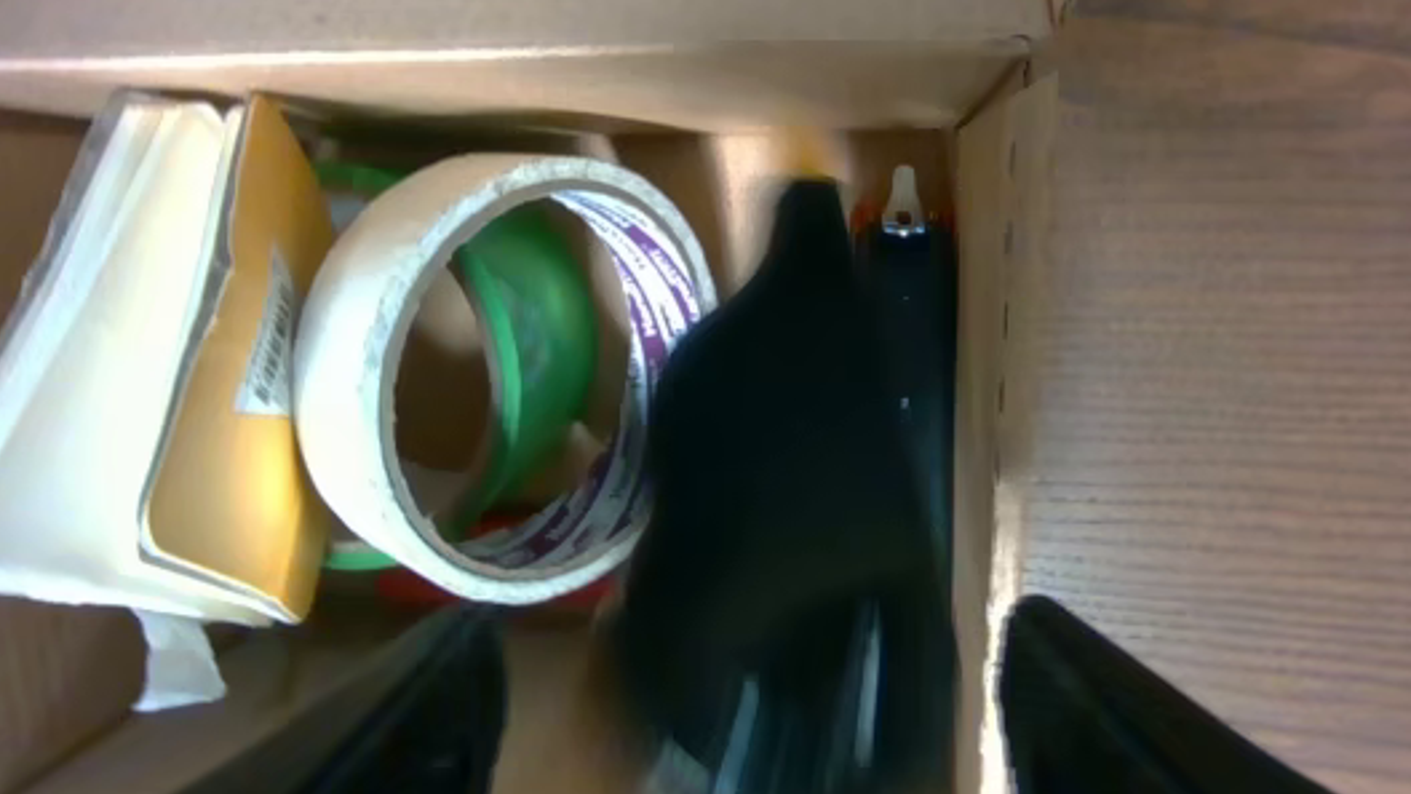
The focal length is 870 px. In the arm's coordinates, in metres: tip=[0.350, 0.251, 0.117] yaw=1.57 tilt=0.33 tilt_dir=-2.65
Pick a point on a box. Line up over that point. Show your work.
Box: at (666, 6)
Going straight down, the gripper lands at: (807, 490)
Gap right in the image: about -0.017 m
Gap up in the image: about 0.077 m
Image right, in the arm's axes = (cos(yaw), sin(yaw)) = (cos(1.57), sin(1.57)) = (0.001, 1.000)
Image up, in the arm's axes = (-sin(yaw), cos(yaw)) = (-1.000, 0.001)
Move = gap right * image right + gap up * image up = -0.017 * (0.001, 1.000) + 0.077 * (-1.000, 0.001) = (-0.077, -0.017) m
Goal = tip + move = (0.350, 0.251) + (-0.077, -0.017) = (0.273, 0.234) m
Length of the move = sqrt((-0.077)^2 + (-0.017)^2) = 0.079 m
Lined up before the move (within 0.02 m)? 0.079 >= 0.02, so no
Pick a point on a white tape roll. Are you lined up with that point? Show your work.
White tape roll: at (541, 560)
Going straight down, the gripper lands at: (807, 490)
Gap right in the image: about -0.058 m
Gap up in the image: about -0.023 m
Image right, in the arm's axes = (cos(yaw), sin(yaw)) = (cos(1.57), sin(1.57)) = (0.001, 1.000)
Image up, in the arm's axes = (-sin(yaw), cos(yaw)) = (-1.000, 0.001)
Move = gap right * image right + gap up * image up = -0.058 * (0.001, 1.000) + (-0.023) * (-1.000, 0.001) = (0.023, -0.058) m
Goal = tip + move = (0.350, 0.251) + (0.023, -0.058) = (0.373, 0.193) m
Length of the move = sqrt(0.023^2 + (-0.058)^2) = 0.062 m
Lined up (within 0.02 m)? 0.062 >= 0.02, so no
